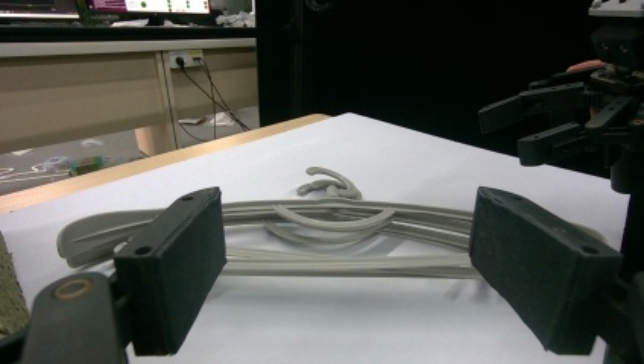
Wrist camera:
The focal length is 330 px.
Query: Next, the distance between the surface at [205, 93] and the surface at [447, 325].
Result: 169.0 cm
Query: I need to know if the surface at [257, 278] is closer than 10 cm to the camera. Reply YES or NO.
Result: NO
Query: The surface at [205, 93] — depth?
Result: 168.4 cm
